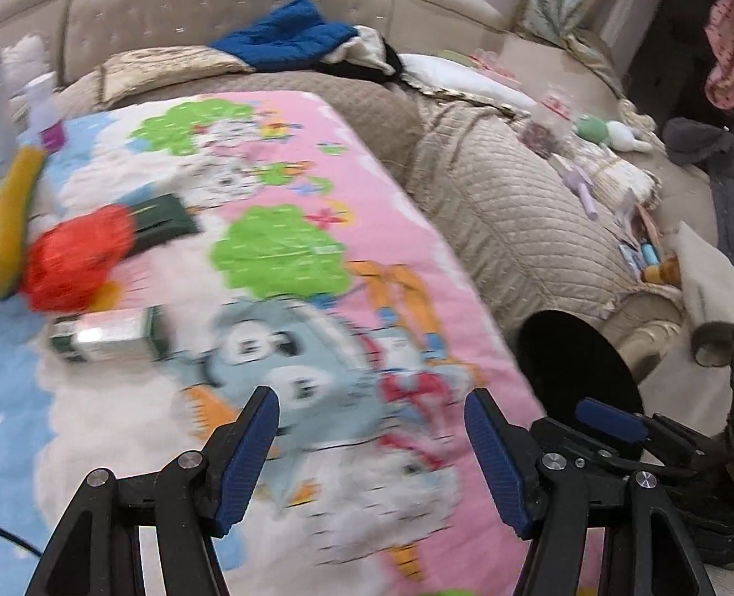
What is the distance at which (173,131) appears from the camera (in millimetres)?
308

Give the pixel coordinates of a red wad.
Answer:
[74,258]

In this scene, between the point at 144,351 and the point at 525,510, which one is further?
the point at 144,351

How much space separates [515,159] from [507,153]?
3.9cm

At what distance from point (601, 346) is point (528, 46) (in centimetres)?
188.6

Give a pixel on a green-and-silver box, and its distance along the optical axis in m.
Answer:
[108, 334], 0.139 m

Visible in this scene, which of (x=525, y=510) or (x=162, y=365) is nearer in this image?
(x=525, y=510)

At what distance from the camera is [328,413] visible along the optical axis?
158mm

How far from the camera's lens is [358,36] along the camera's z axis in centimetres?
95.4

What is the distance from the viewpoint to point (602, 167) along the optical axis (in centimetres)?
89.2

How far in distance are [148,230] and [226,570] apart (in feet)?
0.708

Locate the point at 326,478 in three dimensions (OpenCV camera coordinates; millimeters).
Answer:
(-19, 83, 140)

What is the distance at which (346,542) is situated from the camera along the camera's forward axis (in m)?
0.121

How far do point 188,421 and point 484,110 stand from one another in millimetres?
1316

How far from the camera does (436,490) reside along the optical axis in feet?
0.491

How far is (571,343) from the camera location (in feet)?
1.169

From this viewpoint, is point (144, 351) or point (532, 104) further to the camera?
point (532, 104)

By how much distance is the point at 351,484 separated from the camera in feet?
0.462

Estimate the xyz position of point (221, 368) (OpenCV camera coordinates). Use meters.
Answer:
(-0.078, 0.037, 0.168)
